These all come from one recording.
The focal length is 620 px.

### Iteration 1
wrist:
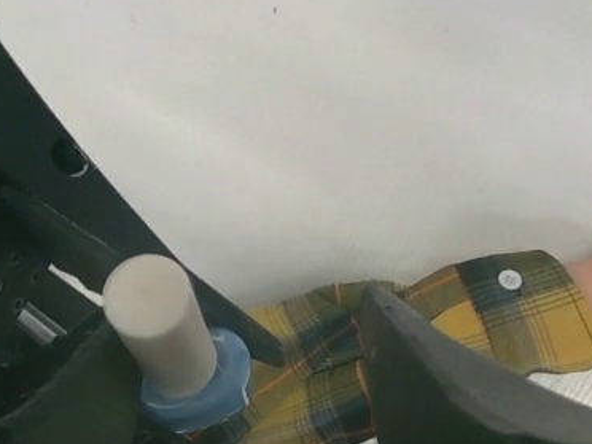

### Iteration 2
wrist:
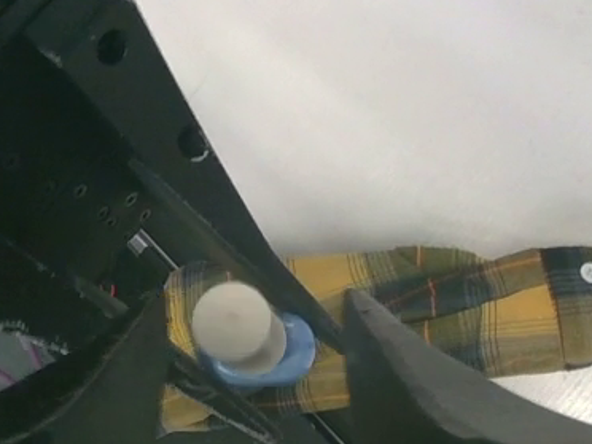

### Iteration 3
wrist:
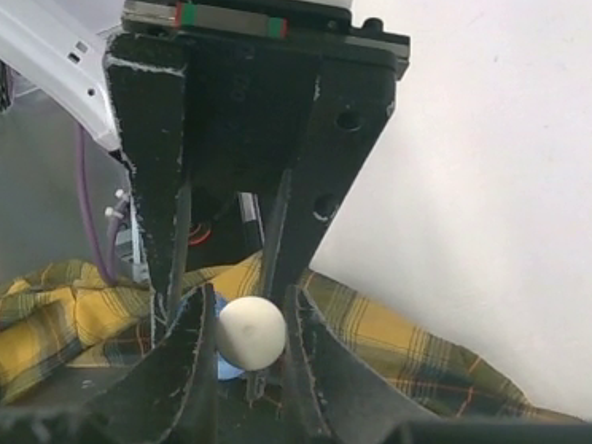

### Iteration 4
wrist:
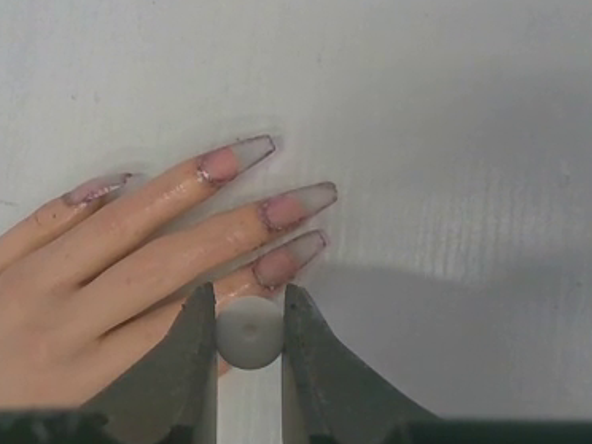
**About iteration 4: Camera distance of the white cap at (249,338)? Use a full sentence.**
The white cap at (249,338) has a depth from the camera of 12.2cm.

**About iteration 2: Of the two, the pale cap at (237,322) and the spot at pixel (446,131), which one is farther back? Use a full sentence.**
Measured from the camera, the farther of the pale cap at (237,322) and the spot at pixel (446,131) is the spot at pixel (446,131).

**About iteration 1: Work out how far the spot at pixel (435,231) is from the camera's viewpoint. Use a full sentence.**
The spot at pixel (435,231) appears at a camera distance of 41.8cm.

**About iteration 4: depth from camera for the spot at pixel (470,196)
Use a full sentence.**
The spot at pixel (470,196) appears at a camera distance of 17.4cm.

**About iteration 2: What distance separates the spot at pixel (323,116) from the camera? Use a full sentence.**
The range from the camera to the spot at pixel (323,116) is 49.3cm.

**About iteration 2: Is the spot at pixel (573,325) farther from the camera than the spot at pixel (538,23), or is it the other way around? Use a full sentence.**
Seen from the camera, of the spot at pixel (573,325) and the spot at pixel (538,23) the further one is the spot at pixel (538,23).

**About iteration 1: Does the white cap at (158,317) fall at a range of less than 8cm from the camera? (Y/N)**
N

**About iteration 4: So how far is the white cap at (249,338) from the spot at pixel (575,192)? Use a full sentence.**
The white cap at (249,338) and the spot at pixel (575,192) sit about 9.5cm from each other.

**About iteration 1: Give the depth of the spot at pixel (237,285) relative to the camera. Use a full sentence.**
Relative to the camera, the spot at pixel (237,285) sits at a depth of 44.9cm.

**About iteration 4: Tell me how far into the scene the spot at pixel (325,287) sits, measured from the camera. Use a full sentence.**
Looking through the camera, the spot at pixel (325,287) is about 19.0cm away.

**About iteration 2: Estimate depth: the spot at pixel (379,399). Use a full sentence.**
From the lens, the spot at pixel (379,399) is about 10.0cm away.

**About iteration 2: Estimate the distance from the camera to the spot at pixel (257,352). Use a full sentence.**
The spot at pixel (257,352) lies at roughly 16.0cm from the camera.

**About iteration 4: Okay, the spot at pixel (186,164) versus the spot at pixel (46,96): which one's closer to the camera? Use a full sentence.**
Depth-wise, of the spot at pixel (186,164) and the spot at pixel (46,96), the nearer is the spot at pixel (186,164).

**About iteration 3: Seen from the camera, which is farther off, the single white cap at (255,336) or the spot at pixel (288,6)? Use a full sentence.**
From the camera's viewpoint, the farther of the single white cap at (255,336) and the spot at pixel (288,6) is the spot at pixel (288,6).

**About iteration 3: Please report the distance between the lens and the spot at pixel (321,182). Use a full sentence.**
In camera coordinates, the spot at pixel (321,182) has a depth of 18.3cm.

